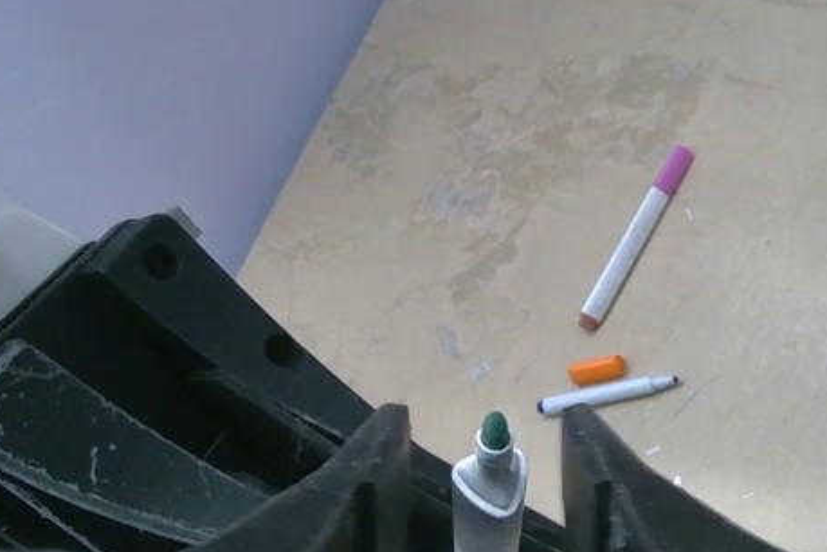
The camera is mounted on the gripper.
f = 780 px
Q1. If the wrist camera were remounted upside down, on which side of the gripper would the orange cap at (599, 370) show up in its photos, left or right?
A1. left

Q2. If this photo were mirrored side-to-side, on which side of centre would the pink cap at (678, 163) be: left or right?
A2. left

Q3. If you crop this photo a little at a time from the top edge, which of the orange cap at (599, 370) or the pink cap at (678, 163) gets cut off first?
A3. the pink cap

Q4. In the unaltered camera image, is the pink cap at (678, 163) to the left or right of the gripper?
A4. right

